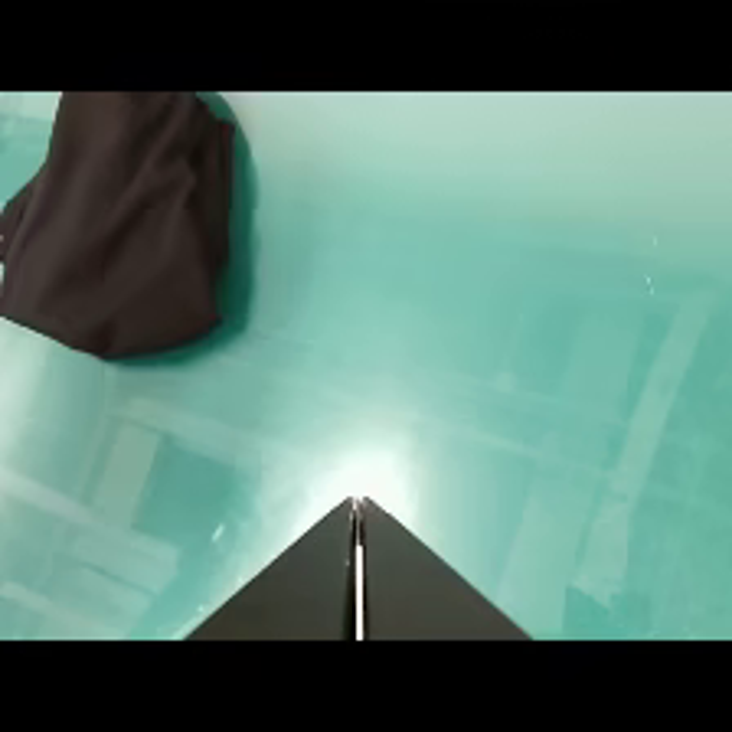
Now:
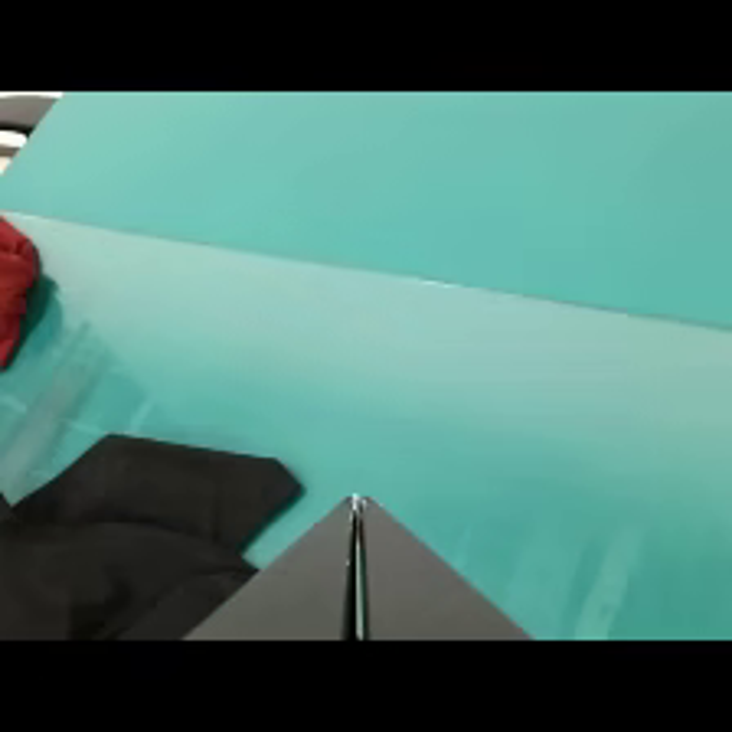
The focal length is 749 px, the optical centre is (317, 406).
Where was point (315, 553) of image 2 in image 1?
on the gripper
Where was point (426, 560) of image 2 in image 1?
on the gripper
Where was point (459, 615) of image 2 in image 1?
on the gripper
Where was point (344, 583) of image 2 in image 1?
on the gripper
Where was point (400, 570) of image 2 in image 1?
on the gripper
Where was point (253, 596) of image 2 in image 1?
on the gripper
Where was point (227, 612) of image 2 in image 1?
on the gripper
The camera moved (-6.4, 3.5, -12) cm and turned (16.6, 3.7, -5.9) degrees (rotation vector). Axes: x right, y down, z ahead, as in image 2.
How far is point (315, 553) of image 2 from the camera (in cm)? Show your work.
Same point in image 1: it moves with the camera, so can't triangulate
Depth ≈ 13.5 cm
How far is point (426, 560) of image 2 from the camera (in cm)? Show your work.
Same point in image 1: it moves with the camera, so can't triangulate
Depth ≈ 13.4 cm
